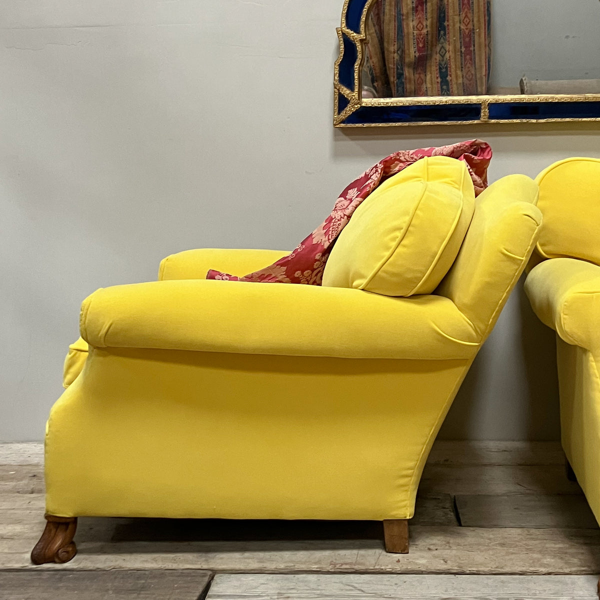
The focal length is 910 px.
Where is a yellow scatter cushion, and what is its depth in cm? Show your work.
Pixel: (405, 231)
Edges: (329, 286), (468, 172)
Size in pixels = sqrt((468 - 329)^2 + (286 - 172)^2) = 180 px
Real size ≈ 32.8 cm
Depth = focal length * real size / size in pixels = 910 * 32.8 / 180 = 165.8 cm
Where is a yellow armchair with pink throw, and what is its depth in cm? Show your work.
Pixel: (287, 369)
Edges: (46, 495), (539, 225)
Size in pixels = sqrt((539 - 46)^2 + (495 - 225)^2) = 562 px
Real size ≈ 105.7 cm
Depth = focal length * real size / size in pixels = 910 * 105.7 / 562 = 171.2 cm
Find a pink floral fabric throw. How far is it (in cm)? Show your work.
Pixel: (345, 207)
Edges: (206, 276), (477, 140)
Size in pixels = sqrt((477 - 206)^2 + (276 - 140)^2) = 303 px
Real size ≈ 66.3 cm
Depth = focal length * real size / size in pixels = 910 * 66.3 / 303 = 199.1 cm
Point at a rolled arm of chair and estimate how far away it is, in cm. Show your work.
Pixel: (275, 321)
Edges: (83, 312), (473, 330)
Size in pixels = sqrt((473 - 83)^2 + (330 - 312)^2) = 390 px
Real size ≈ 70.1 cm
Depth = focal length * real size / size in pixels = 910 * 70.1 / 390 = 163.6 cm
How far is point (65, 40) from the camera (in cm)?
234.9
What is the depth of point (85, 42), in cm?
234.9
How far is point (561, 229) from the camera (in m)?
2.02
